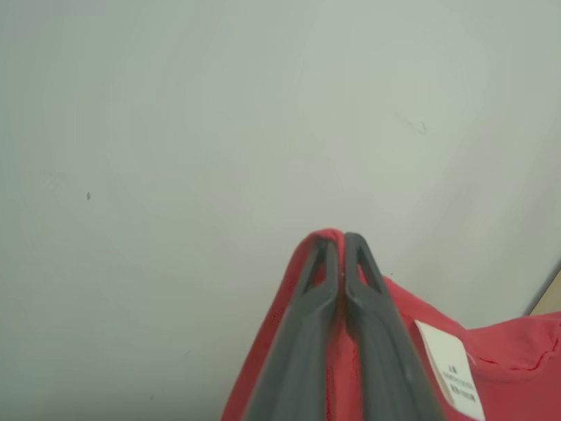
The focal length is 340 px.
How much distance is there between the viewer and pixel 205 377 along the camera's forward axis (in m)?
0.596

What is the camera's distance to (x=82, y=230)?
43.1cm

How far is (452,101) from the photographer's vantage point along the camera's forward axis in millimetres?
626

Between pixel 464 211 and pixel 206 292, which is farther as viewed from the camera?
pixel 464 211

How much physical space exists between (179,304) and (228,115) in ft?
0.954

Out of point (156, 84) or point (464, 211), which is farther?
point (464, 211)

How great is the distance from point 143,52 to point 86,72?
2.45 inches

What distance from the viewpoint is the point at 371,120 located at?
56.1 centimetres

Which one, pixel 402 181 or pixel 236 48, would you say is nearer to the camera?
pixel 236 48

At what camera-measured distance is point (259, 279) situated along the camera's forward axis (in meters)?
0.574

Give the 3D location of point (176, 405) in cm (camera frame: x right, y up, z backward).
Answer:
(-18.5, -34.7, -58.9)

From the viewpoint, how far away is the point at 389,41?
1.711 ft

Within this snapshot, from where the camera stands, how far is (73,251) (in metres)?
0.435

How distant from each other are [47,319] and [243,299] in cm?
26.7

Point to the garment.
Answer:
(525, 377)

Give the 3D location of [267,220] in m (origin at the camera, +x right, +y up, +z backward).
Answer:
(-0.019, -0.016, -0.540)

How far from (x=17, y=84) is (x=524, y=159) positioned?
1.027 m

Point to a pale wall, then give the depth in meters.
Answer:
(161, 144), 0.438 meters

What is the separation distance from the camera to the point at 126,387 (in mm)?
533
